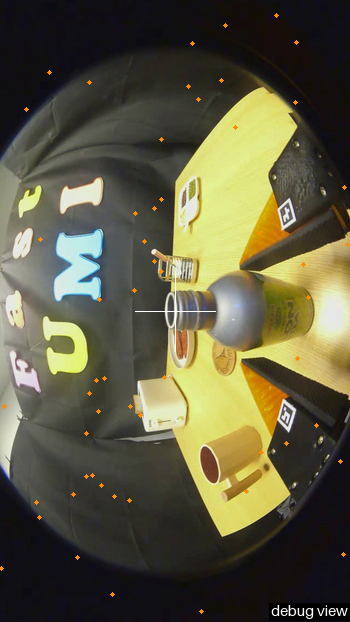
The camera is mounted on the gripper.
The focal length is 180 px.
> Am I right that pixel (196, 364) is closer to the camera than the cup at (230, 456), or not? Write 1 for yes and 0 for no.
0
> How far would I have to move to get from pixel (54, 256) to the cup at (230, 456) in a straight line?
96.3 centimeters
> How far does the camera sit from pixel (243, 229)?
26.4 centimeters
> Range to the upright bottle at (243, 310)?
10.3 centimeters
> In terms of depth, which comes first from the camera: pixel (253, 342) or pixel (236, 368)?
Pixel (253, 342)
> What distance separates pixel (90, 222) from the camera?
63.2 centimeters
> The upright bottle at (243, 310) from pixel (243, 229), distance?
23.3 centimeters
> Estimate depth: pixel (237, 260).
29.8 centimeters
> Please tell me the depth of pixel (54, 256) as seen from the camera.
61.1 centimeters
